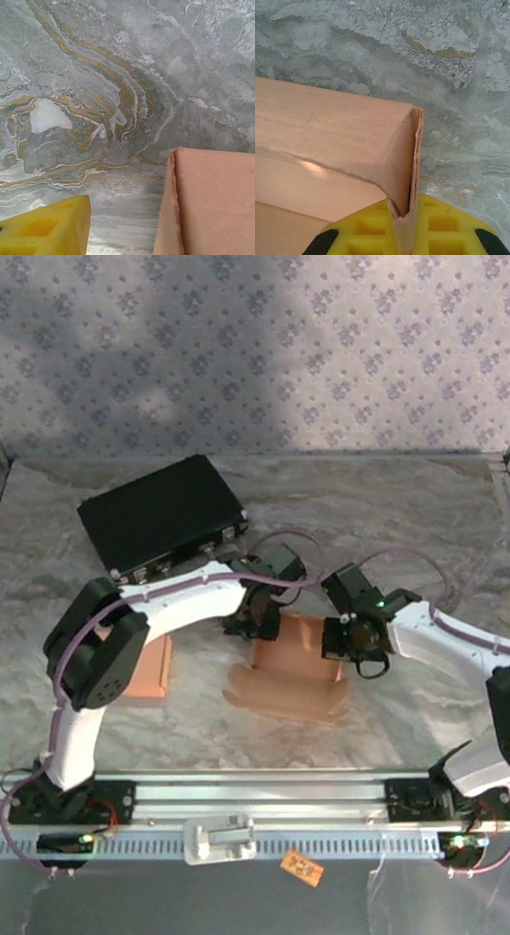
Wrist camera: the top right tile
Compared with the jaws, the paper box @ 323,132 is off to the left.
